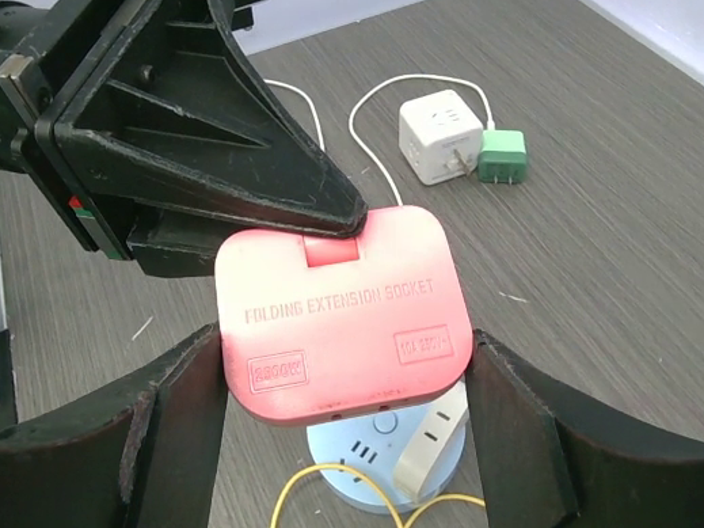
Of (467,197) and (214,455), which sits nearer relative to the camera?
(214,455)

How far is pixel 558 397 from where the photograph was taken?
0.311 feet

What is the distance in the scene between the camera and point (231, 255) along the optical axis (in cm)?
14.5

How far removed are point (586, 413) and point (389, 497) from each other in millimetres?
245

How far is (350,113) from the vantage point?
0.56 metres

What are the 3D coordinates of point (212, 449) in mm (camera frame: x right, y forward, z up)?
(-33, 123, -43)

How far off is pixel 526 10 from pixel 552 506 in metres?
0.70

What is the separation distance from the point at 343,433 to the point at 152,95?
0.768 ft

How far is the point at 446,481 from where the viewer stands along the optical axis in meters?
0.32

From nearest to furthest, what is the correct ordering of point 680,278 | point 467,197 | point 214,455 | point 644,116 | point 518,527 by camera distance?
point 518,527
point 214,455
point 680,278
point 467,197
point 644,116

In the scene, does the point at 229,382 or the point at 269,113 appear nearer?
the point at 229,382

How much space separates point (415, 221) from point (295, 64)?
522 millimetres

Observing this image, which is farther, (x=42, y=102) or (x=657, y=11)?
(x=657, y=11)

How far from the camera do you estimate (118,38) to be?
161 millimetres

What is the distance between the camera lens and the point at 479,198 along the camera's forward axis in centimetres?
47.7

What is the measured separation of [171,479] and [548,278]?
0.38 metres

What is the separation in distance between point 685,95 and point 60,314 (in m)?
0.63

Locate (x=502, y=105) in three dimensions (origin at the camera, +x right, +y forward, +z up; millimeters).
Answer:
(156, 552, 164)

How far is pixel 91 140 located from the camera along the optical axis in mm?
140

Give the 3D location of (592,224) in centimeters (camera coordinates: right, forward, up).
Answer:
(20.6, 45.1, 3.3)

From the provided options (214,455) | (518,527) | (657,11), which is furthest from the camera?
(657,11)

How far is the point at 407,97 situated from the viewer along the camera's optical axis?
0.57 m

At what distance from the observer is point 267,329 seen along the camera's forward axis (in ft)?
0.45
